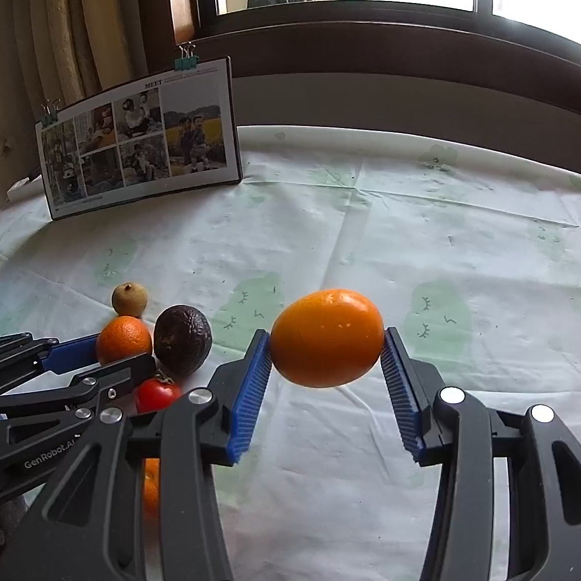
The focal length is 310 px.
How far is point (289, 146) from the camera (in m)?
0.37
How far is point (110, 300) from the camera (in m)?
0.20
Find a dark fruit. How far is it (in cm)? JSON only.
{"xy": [181, 328], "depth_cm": 15.7}
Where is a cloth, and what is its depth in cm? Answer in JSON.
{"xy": [535, 280], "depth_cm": 20.4}
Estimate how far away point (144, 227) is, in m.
0.28
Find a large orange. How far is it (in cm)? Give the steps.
Pixel: (327, 337)
Edge pixels: (270, 344), (383, 332)
Size in the image = sqrt((383 - 270)**2 + (344 - 332)**2) = 114 px
Actual size ~ 4.1 cm
Depth = focal length * actual size / size in the image = 310 * 4.1 / 114 = 11.1 cm
